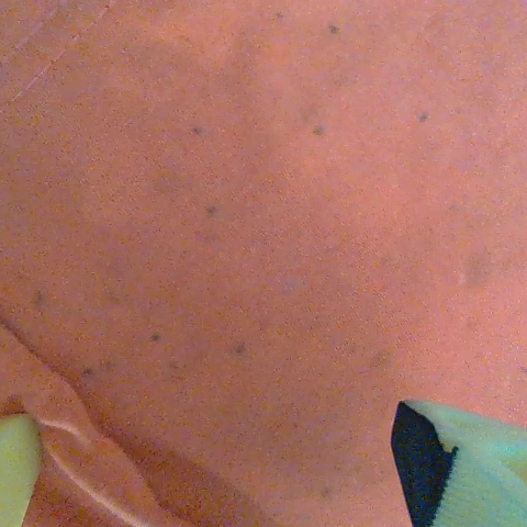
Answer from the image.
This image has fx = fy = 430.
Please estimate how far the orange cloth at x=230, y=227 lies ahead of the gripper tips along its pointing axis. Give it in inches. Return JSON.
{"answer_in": 0.8}
